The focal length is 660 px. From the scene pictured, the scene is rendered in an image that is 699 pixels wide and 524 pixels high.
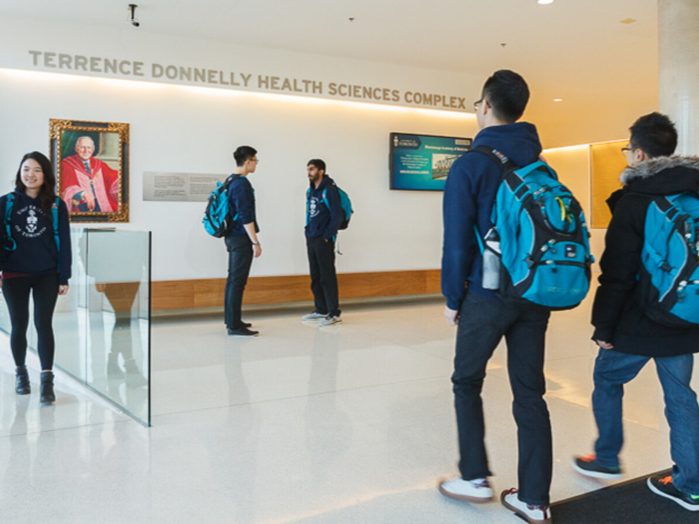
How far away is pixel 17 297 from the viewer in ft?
12.6

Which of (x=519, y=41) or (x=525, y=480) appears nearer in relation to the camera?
(x=525, y=480)

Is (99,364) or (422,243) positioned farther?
(422,243)

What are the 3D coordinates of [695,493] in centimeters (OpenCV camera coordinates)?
(126, 84, 234)

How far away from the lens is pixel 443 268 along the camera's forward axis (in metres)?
2.19

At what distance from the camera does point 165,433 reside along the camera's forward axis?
132 inches

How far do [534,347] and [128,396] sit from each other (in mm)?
2435

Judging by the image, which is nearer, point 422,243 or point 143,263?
point 143,263

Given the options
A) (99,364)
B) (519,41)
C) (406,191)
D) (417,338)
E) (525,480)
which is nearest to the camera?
(525,480)

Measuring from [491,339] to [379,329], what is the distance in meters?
4.49

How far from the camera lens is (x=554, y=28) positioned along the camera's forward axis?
22.7 feet

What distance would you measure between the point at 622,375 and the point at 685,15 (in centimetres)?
434

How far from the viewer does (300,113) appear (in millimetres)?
8027

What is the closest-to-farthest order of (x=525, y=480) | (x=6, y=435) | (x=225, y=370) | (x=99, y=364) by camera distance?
(x=525, y=480), (x=6, y=435), (x=99, y=364), (x=225, y=370)

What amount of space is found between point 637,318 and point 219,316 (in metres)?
5.86

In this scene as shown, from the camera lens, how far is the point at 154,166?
7289 mm

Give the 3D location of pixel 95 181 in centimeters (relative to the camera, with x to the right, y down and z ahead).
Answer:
(-264, -84, 699)

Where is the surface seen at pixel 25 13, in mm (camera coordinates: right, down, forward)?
(-3117, -2404, 6493)

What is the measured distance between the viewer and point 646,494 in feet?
8.17

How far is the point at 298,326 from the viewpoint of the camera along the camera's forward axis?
6875 mm

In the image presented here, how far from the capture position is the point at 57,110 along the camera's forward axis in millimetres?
6850

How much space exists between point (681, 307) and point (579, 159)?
11.3m

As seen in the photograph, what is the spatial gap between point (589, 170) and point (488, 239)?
37.1ft
